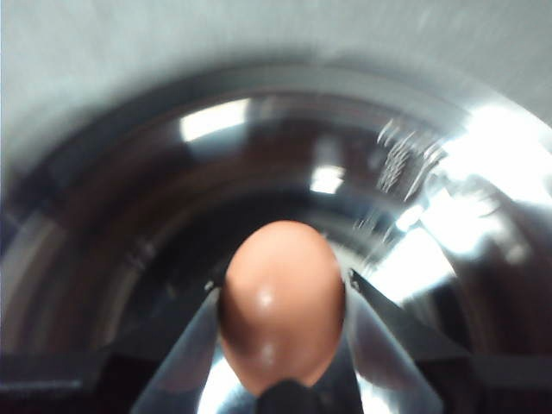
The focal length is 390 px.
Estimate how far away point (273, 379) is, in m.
0.107
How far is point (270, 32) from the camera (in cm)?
36.0
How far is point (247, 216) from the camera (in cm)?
22.8
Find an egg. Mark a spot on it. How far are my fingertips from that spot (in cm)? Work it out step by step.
Where the fingertips would meet: pixel (282, 280), depth ≈ 13.4 cm
Egg: pixel (282, 295), depth ≈ 10.8 cm
Forward = object depth - fingertip depth = 10.8 - 13.4 = -2.6 cm
Right of the fingertips ≈ 0.0 cm
Down from the fingertips ≈ -0.1 cm
Straight-line distance = sqrt(forward^2 + right^2 + down^2) = sqrt((-2.6)^2 + 0.0^2 + (-0.1)^2) = 2.6 cm
